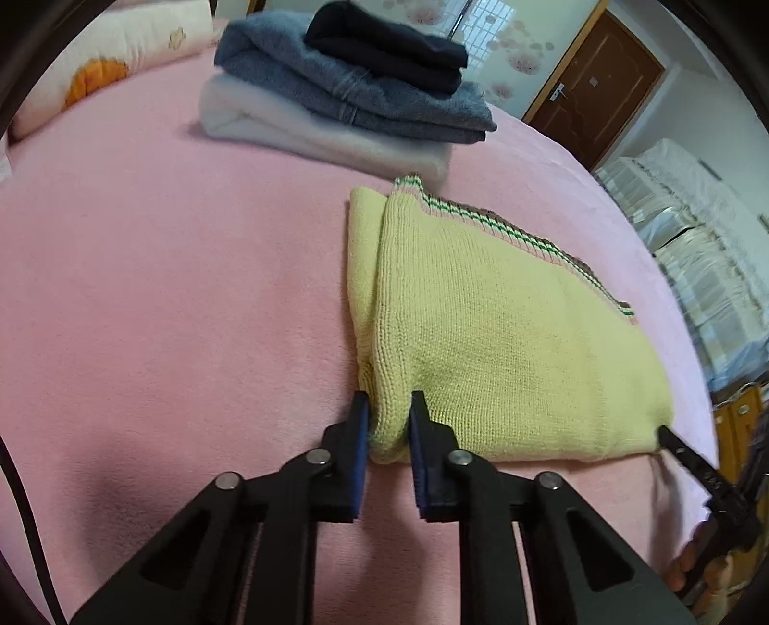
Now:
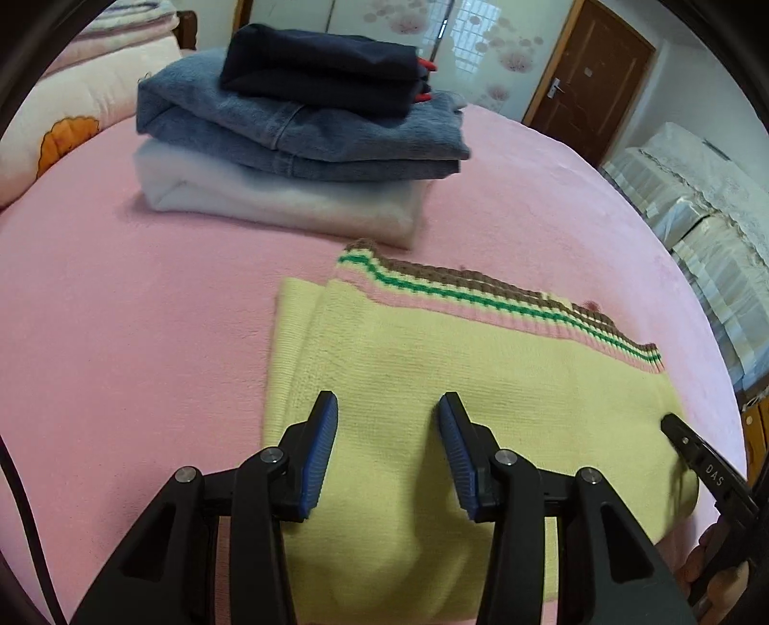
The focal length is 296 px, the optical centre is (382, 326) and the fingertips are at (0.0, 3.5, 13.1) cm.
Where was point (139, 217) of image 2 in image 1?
[197, 139]
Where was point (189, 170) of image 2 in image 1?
[258, 105]
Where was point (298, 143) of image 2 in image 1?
[365, 98]
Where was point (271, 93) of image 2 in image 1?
[347, 56]
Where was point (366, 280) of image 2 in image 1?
[420, 200]
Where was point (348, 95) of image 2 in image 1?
[410, 71]
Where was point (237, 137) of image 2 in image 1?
[310, 84]
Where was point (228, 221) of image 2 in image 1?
[283, 153]
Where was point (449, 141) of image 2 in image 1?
[482, 116]
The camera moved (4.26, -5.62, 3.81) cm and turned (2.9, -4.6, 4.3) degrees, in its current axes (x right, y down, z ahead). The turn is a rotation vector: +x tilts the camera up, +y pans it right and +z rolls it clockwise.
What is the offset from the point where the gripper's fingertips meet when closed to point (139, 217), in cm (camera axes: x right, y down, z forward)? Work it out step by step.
Match in image 1: (197, 139)
Lens distortion: too large to triangulate
Depth by eye ≈ 17.7 cm
Right of the camera ≈ -21.0 cm
Down from the camera ≈ -9.5 cm
From the fingertips = (right, down, depth) - fingertips = (-21.0, -9.5, 17.7) - (0.0, 3.5, 13.1) = (-21.0, -13.0, 4.6) cm
Between the fingers? no
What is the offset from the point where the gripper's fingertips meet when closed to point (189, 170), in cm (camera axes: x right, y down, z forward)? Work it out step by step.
Match in image 1: (258, 105)
Lens distortion: too large to triangulate
Depth by eye ≈ 17.0 cm
Right of the camera ≈ -15.1 cm
Down from the camera ≈ -12.2 cm
From the fingertips = (right, down, depth) - fingertips = (-15.1, -12.2, 17.0) - (0.0, 3.5, 13.1) = (-15.1, -15.7, 3.9) cm
Between the fingers? no
